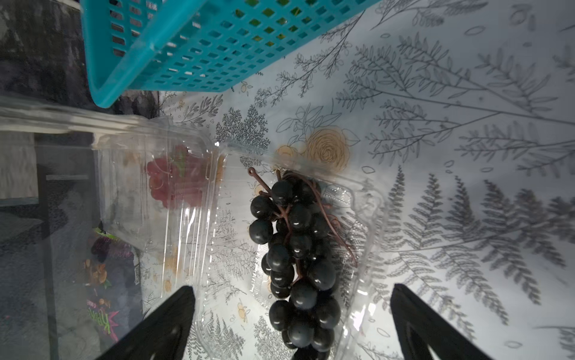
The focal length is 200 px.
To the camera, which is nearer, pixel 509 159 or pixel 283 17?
pixel 509 159

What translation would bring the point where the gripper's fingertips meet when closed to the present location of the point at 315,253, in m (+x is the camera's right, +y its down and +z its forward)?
(0.018, -0.002, 0.052)

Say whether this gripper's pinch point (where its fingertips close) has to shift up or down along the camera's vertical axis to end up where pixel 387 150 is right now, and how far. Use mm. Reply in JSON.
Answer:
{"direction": "up", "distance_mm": 70}

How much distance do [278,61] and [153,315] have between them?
19.2cm

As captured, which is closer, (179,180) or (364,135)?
(364,135)

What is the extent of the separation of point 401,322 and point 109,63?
267 mm

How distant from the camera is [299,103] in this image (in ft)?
0.579

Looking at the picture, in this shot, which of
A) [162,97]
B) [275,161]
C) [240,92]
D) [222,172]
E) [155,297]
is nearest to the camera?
[275,161]

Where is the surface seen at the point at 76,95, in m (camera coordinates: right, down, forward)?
(-0.289, -0.108, 0.271)

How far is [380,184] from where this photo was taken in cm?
14.3

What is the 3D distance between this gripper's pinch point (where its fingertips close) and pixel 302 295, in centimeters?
4.3

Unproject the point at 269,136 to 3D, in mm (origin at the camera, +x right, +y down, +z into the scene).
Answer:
(-19, -41, 197)

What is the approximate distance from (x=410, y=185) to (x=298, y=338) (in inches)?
4.70

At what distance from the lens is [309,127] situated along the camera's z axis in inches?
6.78

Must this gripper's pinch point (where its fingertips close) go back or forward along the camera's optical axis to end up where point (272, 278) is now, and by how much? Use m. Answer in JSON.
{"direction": "forward", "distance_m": 0.052}

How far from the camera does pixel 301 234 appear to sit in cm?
14.3

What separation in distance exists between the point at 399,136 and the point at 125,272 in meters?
0.487

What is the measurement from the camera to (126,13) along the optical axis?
18.3 cm

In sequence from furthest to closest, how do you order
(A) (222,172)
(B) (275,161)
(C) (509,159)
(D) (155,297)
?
(D) (155,297) > (A) (222,172) > (B) (275,161) > (C) (509,159)

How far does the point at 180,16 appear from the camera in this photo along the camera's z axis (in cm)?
8.6

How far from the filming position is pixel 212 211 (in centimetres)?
25.5

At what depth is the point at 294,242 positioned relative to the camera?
0.461 feet

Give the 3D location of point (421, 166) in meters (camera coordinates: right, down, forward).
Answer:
(0.084, -0.009, 0.129)

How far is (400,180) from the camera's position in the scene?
0.445 feet

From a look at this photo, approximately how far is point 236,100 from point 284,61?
2.68 inches

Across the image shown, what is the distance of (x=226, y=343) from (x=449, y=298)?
249mm

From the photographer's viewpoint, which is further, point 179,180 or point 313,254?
point 179,180
